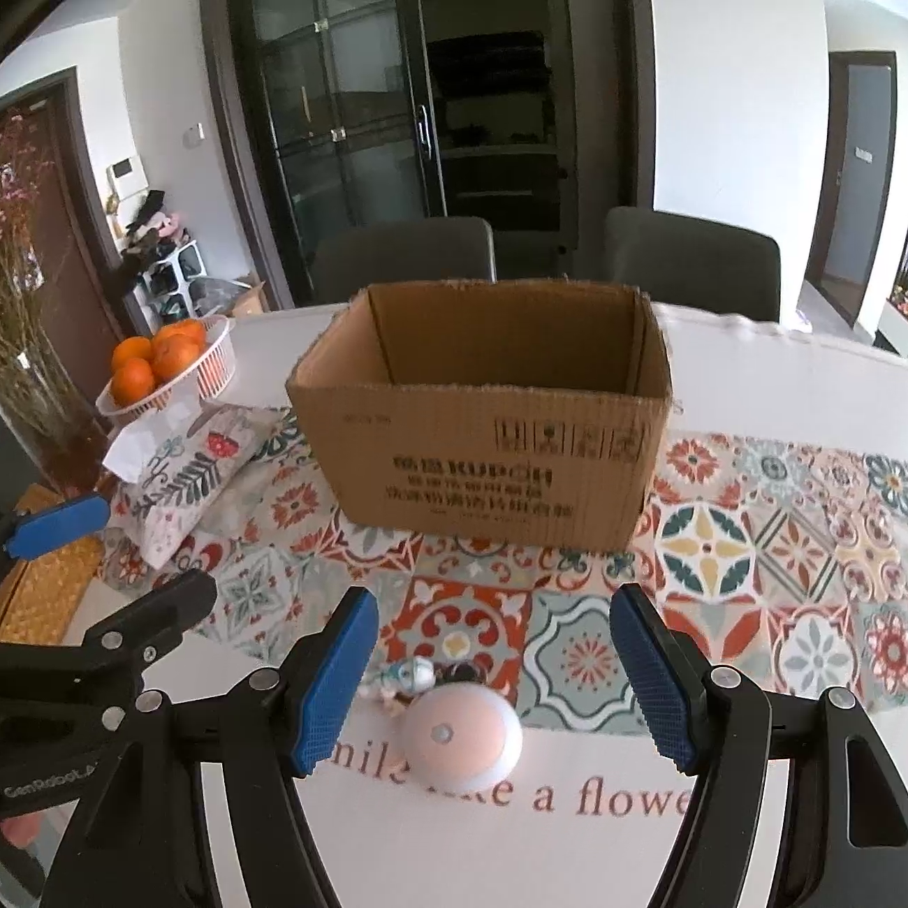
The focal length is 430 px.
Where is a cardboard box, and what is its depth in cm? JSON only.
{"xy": [510, 408], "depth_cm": 22.8}
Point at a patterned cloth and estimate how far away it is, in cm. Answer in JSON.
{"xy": [813, 568], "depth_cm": 28.6}
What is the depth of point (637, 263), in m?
0.711
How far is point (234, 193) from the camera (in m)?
1.221
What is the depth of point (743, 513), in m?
0.333
